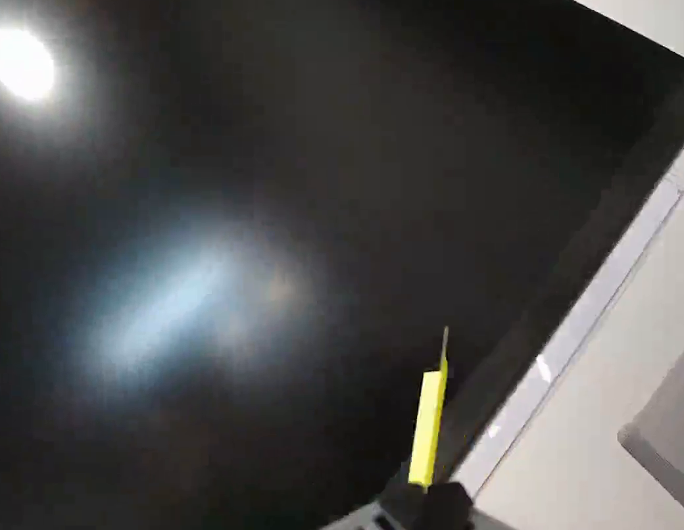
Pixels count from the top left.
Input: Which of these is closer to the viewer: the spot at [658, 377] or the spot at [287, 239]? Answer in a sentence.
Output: The nearer to the camera, of the spot at [658, 377] and the spot at [287, 239], is the spot at [287, 239].
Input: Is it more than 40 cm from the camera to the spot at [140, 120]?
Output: no
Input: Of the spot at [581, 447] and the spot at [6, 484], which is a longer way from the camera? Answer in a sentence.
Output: Seen from the camera, of the spot at [581, 447] and the spot at [6, 484] the further one is the spot at [581, 447].
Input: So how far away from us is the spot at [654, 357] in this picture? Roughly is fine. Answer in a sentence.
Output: From where the picture was taken, the spot at [654, 357] is about 215 cm away.
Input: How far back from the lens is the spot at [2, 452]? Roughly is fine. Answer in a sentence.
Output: The photo places the spot at [2, 452] at a depth of 23 cm.
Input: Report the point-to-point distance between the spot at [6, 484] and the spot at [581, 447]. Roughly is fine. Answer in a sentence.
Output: The distance separating the spot at [6, 484] and the spot at [581, 447] is roughly 223 cm.
